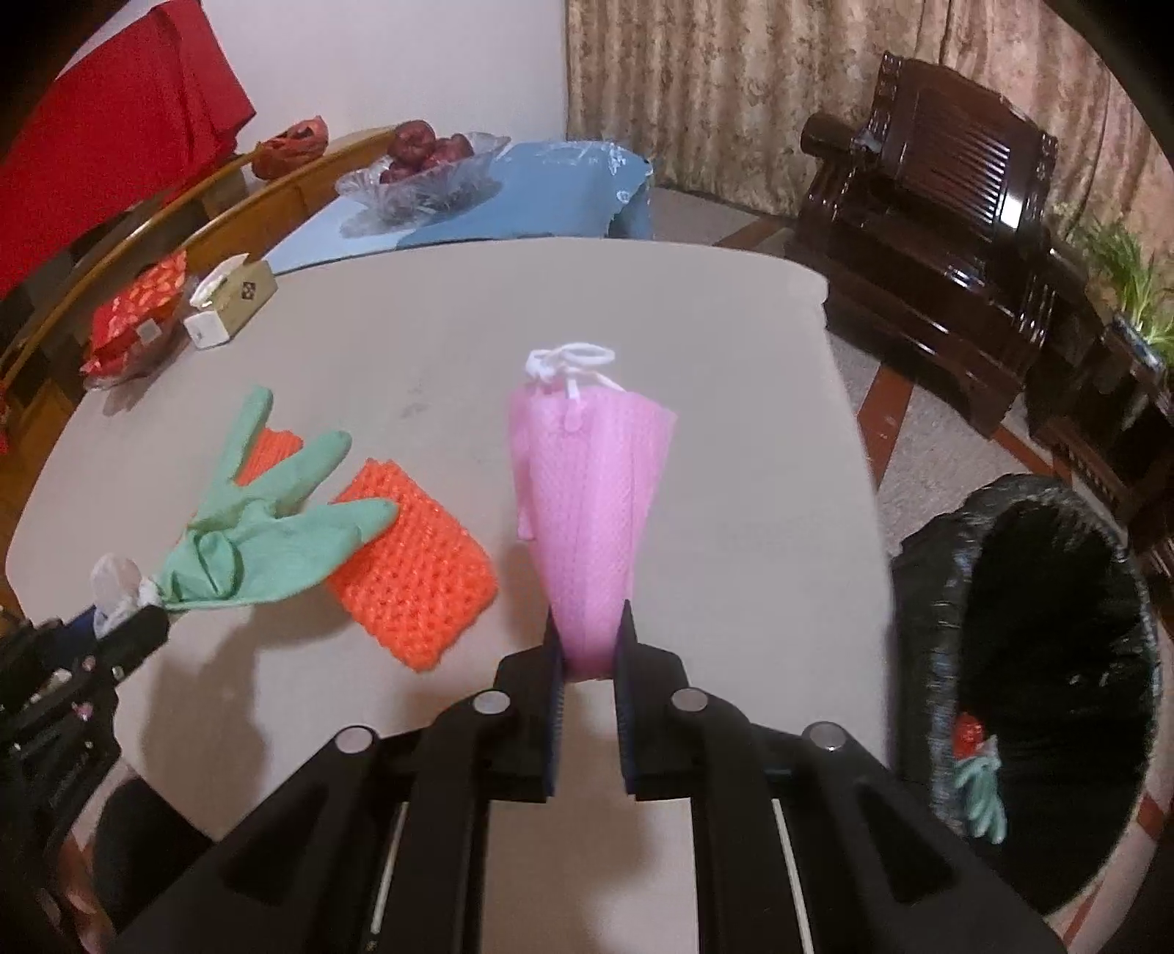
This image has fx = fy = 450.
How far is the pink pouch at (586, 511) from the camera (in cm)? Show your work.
True size ≈ 3.5 cm
Edges: (516, 493), (644, 526)
Size in the image = √((644 - 516)² + (526 - 493)²) = 132 px
Depth = focal length · true size / size in the image = 450 · 3.5 / 132 = 11.9 cm
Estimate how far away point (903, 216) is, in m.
1.001
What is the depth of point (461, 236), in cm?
47.6
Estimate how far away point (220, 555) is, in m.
0.148
